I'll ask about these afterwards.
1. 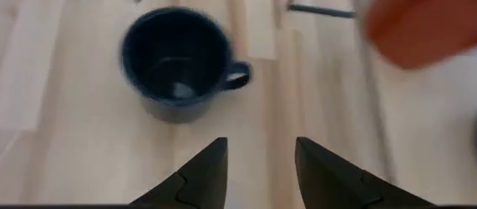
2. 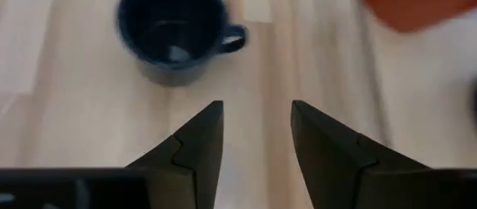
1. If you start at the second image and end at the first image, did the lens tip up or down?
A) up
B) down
A)
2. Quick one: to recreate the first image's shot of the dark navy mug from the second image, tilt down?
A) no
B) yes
A)
